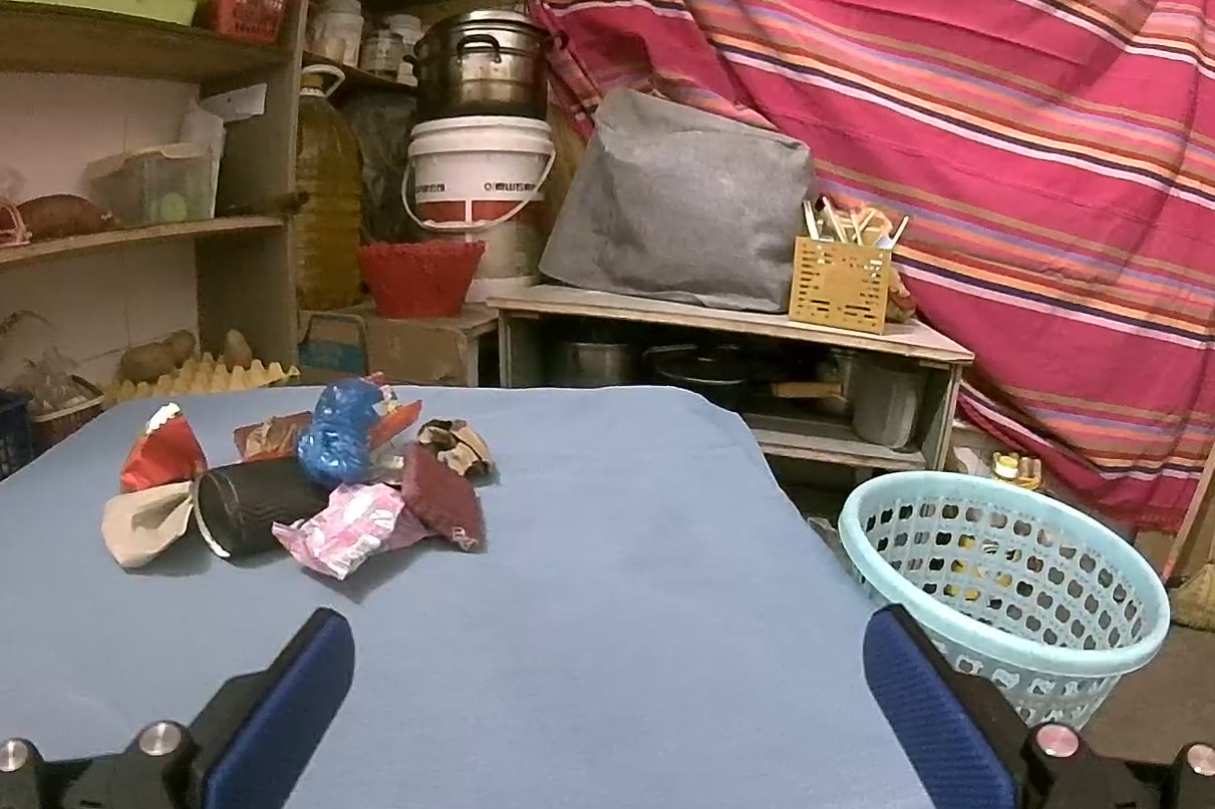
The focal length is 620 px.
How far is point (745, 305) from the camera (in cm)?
97.7
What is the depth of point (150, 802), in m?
0.048
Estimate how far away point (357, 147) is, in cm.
109.2
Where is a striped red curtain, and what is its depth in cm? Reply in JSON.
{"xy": [955, 22], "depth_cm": 93.5}
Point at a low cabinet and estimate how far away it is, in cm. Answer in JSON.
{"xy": [734, 363], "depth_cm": 104.9}
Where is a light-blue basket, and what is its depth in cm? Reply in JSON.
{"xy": [1005, 588], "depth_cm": 43.9}
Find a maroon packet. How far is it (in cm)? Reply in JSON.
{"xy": [443, 493], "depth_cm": 38.2}
